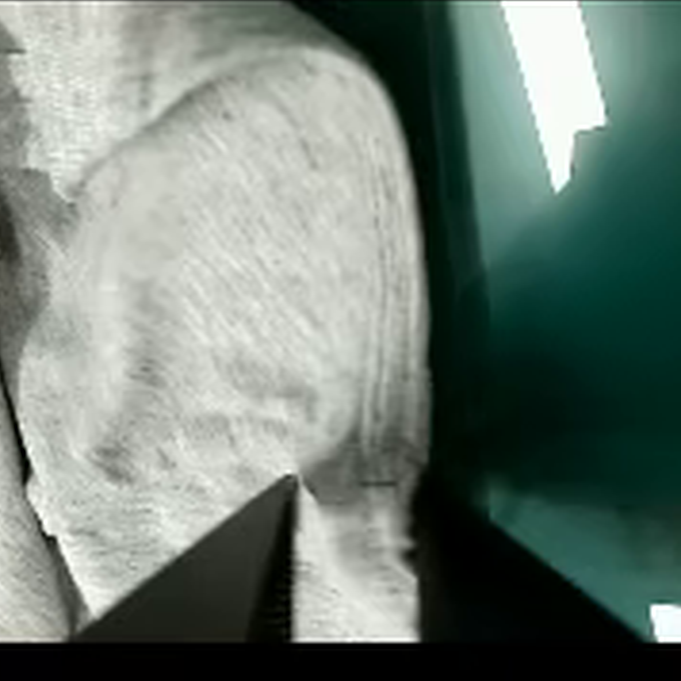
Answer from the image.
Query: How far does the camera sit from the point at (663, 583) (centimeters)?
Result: 14 cm
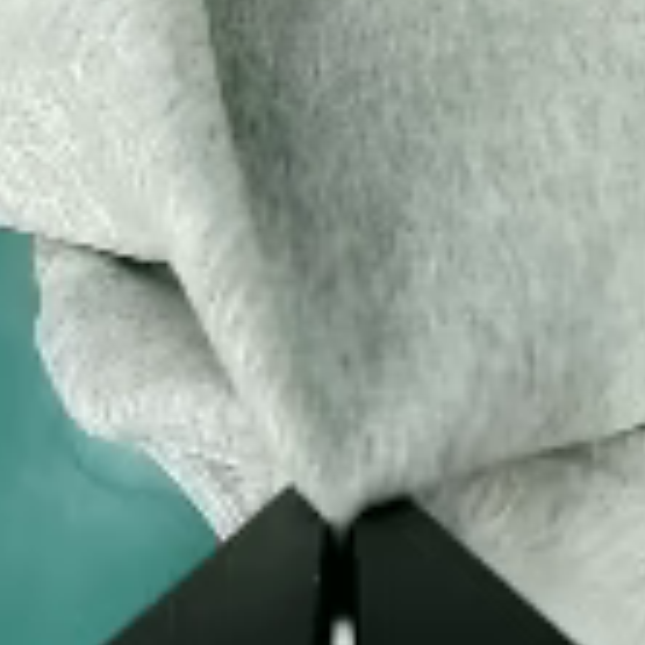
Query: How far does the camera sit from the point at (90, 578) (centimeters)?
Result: 36 cm
